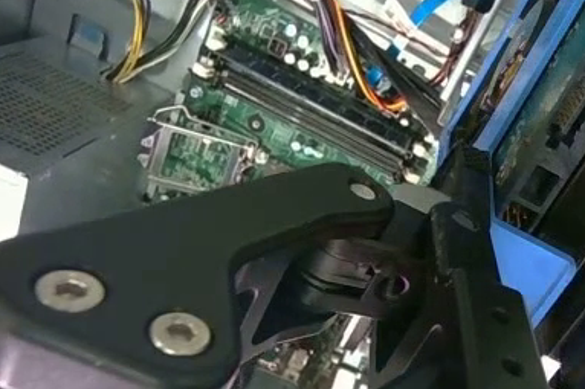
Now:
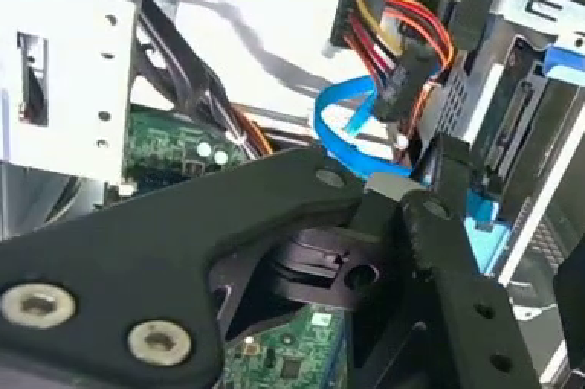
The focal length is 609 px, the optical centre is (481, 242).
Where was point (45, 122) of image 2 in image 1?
out of view
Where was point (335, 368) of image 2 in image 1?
hidden
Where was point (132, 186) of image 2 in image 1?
[220, 45]
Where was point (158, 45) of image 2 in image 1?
out of view
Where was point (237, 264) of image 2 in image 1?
on the gripper
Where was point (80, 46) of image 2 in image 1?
out of view
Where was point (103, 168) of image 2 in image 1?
out of view
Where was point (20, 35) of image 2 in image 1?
out of view
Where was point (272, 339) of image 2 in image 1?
hidden
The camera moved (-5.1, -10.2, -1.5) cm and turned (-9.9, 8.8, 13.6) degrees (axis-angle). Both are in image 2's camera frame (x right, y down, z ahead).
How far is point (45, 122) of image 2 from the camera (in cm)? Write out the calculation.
Match in image 1: out of view, so can't triangulate
Estimated depth ≈ 18.3 cm
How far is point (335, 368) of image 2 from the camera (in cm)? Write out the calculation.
Match in image 1: hidden, so can't triangulate
Estimated depth ≈ 47.0 cm
